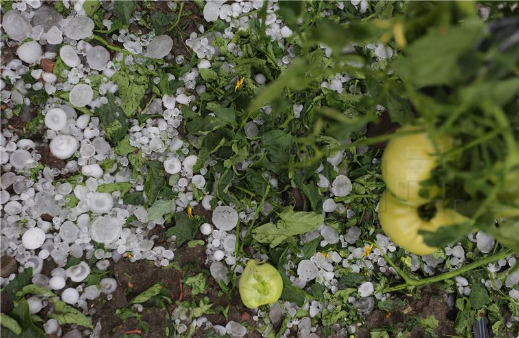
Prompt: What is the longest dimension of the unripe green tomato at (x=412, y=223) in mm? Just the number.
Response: 69

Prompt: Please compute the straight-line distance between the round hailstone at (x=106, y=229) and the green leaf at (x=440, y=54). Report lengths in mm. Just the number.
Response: 356

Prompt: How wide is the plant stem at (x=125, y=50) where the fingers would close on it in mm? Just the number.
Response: 4

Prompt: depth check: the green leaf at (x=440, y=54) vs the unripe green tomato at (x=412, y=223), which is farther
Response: unripe green tomato

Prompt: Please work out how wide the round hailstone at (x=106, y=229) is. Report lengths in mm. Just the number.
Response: 30

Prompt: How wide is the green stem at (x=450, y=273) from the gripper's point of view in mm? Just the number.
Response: 6

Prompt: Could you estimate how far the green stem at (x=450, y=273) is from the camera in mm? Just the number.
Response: 673

